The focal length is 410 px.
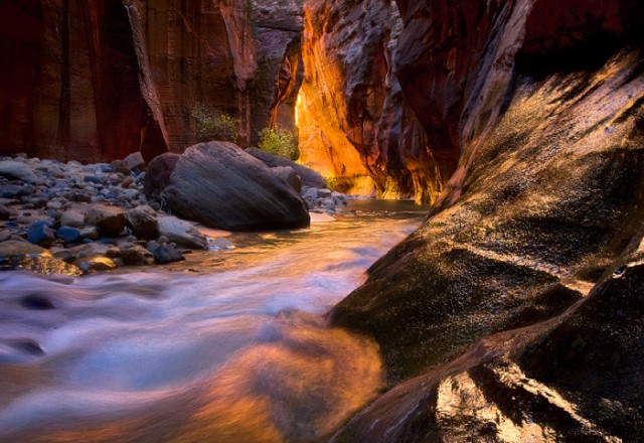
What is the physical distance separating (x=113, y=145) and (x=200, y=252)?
24.9 feet

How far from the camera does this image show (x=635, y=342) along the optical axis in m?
0.79

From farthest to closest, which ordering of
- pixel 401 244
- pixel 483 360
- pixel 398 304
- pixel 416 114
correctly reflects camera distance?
1. pixel 416 114
2. pixel 401 244
3. pixel 398 304
4. pixel 483 360

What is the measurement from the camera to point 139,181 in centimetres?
827

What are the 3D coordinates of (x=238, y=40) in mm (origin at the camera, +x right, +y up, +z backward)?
(-3617, 7870, -17828)

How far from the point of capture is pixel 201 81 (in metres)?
15.7

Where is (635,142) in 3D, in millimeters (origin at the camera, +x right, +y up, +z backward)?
(1264, 318, -1649)

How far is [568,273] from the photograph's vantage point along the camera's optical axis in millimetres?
1486

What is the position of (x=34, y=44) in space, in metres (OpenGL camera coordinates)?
(-6.06, 3.73, -8.63)

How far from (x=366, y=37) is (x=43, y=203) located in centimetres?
2170

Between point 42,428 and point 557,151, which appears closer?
point 42,428

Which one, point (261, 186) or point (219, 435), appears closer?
point (219, 435)

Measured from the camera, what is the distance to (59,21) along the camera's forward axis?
30.1ft

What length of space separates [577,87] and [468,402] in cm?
245

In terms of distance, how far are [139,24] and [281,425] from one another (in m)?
13.5

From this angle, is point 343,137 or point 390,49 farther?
point 343,137

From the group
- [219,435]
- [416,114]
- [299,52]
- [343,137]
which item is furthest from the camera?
[343,137]

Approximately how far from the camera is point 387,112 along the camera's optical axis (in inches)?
850

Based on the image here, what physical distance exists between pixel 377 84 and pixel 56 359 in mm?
23864

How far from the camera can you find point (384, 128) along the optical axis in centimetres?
2219

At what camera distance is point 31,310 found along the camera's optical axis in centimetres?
254

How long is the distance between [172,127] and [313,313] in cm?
1413

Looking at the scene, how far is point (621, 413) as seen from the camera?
0.71m
